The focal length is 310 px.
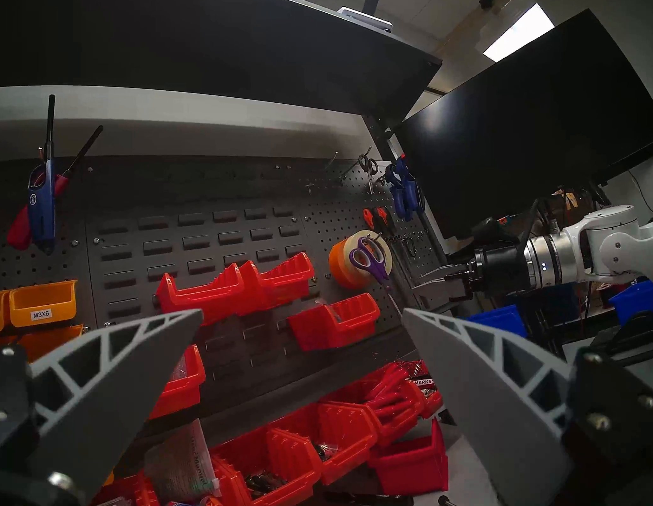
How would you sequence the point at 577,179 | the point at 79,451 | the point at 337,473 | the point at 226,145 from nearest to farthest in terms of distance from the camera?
the point at 79,451, the point at 337,473, the point at 577,179, the point at 226,145

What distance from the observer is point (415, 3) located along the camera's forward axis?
6.557 feet

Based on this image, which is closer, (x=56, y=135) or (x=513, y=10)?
(x=56, y=135)

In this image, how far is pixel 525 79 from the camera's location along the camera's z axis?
671mm

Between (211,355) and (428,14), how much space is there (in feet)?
9.144

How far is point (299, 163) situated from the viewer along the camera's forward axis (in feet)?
2.691

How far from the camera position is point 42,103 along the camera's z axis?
0.585 metres

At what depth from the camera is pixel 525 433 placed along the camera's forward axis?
0.202 ft

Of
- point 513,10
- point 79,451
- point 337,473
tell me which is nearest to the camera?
point 79,451

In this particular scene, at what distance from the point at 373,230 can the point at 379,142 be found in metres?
0.426

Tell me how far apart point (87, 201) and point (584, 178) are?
104.0 centimetres

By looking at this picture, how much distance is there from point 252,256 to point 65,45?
1.856 feet

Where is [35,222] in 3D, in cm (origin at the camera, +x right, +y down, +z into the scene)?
(-40.4, -3.7, 35.1)

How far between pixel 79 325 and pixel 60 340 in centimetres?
3.9

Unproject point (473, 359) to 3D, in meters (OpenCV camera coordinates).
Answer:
(0.037, 0.027, 0.078)

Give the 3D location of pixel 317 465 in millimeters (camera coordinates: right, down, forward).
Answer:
(-8, 277, 386)

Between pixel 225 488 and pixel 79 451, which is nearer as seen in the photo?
pixel 79 451

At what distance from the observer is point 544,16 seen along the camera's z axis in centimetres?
92.0

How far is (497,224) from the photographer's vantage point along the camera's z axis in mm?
456

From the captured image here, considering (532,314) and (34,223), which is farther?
(532,314)

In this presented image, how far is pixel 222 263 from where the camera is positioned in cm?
60.6

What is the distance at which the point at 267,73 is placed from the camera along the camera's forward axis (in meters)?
0.712

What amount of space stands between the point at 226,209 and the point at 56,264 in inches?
13.31
